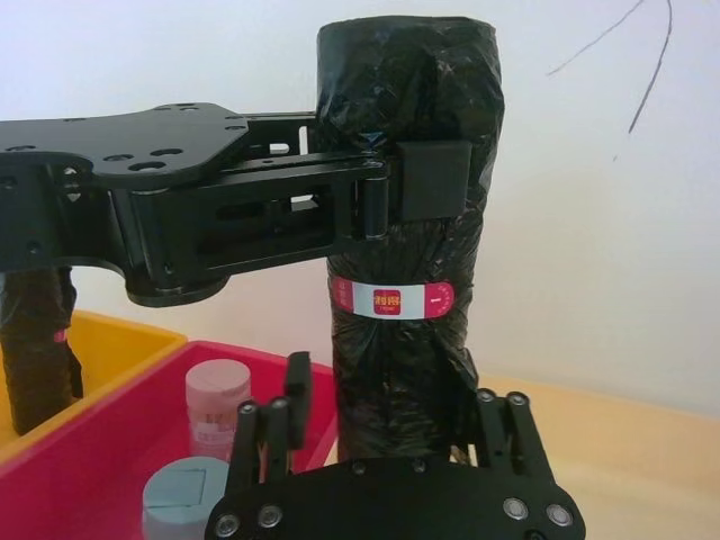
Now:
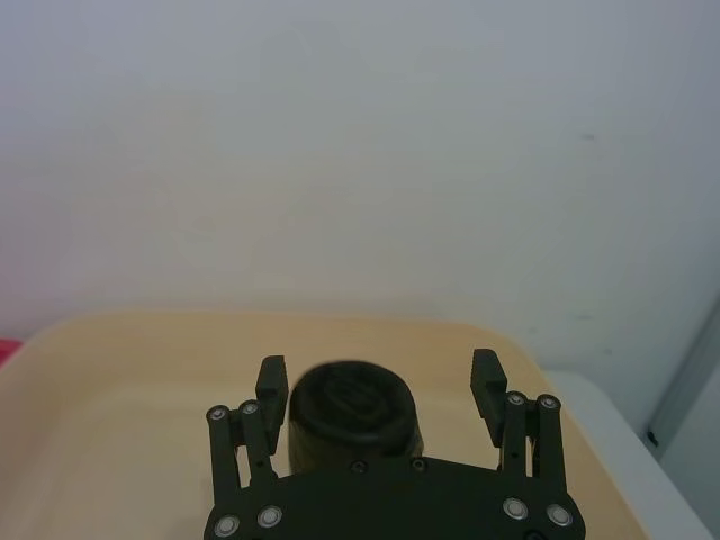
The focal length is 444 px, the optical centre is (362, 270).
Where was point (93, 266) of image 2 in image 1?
hidden
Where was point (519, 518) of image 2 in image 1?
on the gripper
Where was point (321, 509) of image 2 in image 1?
on the gripper
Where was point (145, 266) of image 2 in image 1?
hidden
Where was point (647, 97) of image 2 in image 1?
out of view
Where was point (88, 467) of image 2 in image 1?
hidden
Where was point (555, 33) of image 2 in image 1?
out of view
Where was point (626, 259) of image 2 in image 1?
out of view
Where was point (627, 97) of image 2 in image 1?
out of view
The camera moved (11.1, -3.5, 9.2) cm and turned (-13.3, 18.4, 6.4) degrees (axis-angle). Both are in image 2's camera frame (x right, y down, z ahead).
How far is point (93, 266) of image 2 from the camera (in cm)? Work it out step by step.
Same point in image 1: hidden, so can't triangulate
Estimated depth ≈ 37.5 cm
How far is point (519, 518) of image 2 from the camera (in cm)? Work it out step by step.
Same point in image 1: it moves with the camera, so can't triangulate
Estimated depth ≈ 9.8 cm
